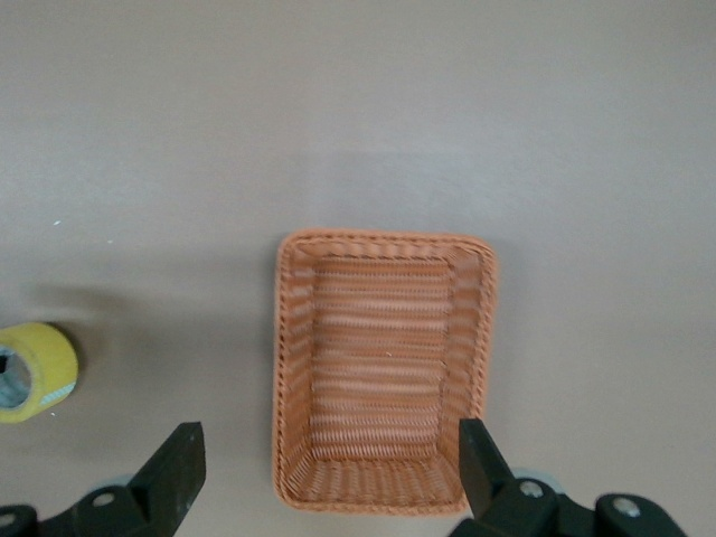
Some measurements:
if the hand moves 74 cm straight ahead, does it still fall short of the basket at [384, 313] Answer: No
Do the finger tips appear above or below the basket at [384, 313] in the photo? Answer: Below
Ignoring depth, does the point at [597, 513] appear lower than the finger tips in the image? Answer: Yes
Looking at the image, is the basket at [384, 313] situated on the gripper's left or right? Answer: right
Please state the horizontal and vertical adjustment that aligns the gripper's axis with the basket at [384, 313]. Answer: Right: 4.3 cm; down: 3.7 cm
